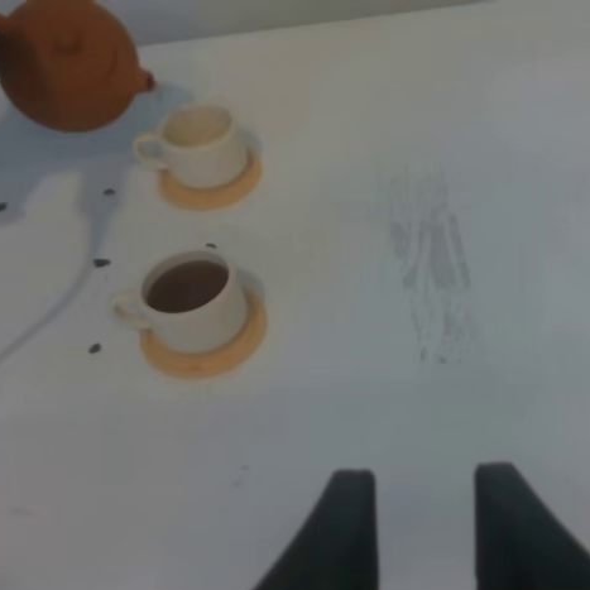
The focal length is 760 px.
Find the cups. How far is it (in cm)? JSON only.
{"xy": [188, 297], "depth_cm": 42.4}
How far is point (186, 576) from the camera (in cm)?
34.7
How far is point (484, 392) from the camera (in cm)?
39.9
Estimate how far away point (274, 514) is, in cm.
36.3
